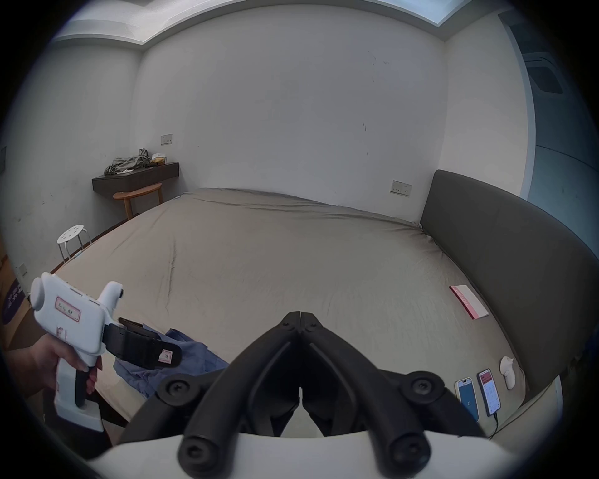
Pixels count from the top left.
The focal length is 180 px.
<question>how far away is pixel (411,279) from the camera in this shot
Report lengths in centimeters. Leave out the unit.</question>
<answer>63.2</answer>
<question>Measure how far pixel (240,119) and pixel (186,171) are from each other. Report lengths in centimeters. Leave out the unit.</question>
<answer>72.9</answer>
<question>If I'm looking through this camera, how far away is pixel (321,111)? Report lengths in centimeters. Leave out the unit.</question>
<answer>106.6</answer>
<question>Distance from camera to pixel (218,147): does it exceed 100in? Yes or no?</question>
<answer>no</answer>
